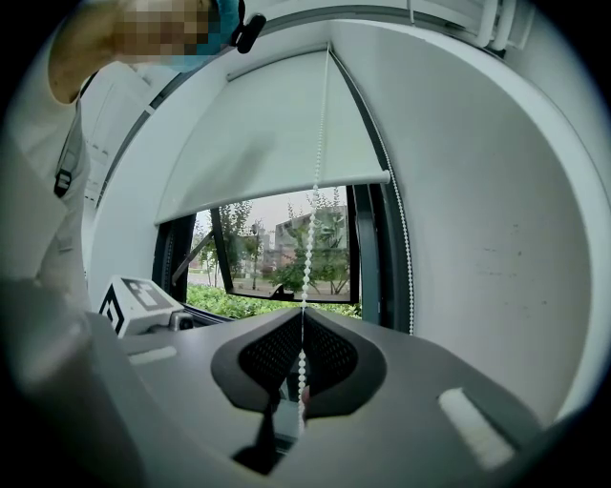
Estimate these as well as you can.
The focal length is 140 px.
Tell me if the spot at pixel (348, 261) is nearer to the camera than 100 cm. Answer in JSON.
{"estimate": true}
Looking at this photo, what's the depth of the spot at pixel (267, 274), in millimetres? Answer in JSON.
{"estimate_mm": 649}
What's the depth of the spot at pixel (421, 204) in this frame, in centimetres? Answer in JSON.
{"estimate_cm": 16.9}
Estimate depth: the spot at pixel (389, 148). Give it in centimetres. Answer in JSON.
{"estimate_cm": 24.0}
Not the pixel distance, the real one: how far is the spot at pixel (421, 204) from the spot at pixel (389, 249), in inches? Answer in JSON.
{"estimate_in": 3.5}
